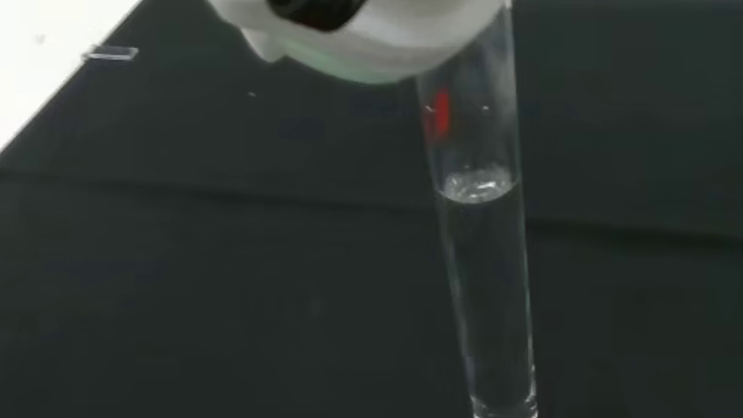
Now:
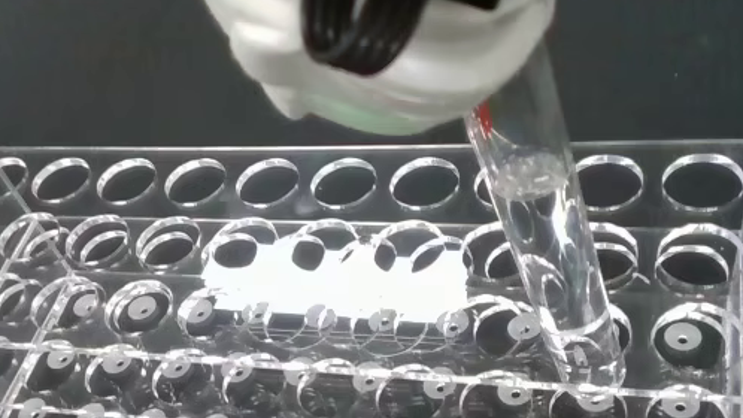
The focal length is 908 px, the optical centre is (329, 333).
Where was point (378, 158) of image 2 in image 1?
out of view
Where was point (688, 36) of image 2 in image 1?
[579, 367]
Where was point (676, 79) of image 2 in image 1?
[569, 402]
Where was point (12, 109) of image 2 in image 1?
[52, 350]
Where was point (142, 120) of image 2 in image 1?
[162, 375]
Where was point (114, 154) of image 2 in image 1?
out of view
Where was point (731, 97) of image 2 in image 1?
out of view
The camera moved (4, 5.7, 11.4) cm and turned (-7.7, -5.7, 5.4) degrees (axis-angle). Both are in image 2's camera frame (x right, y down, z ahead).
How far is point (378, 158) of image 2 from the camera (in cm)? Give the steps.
Match in image 1: out of view, so can't triangulate
Depth by eye ~ 26.6 cm
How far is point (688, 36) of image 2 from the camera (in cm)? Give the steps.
Match in image 1: (579, 367)
Lens distortion: small
Corrected for the turn = (579, 367) rotated by (7.7, 5.7, -5.4) degrees = (677, 215)
Shift in y = 215 - 36 = 179 px
Pixels from centre = 215 - 333 = -118 px
Depth = (focal length * move down - pixels from centre * move ahead) / shift = (908 * 5.7 - (-118) * 11.4) / 179 = (5175.6 - (-1345.2)) / 179 = 6520.8 / 179 = 36.4 cm
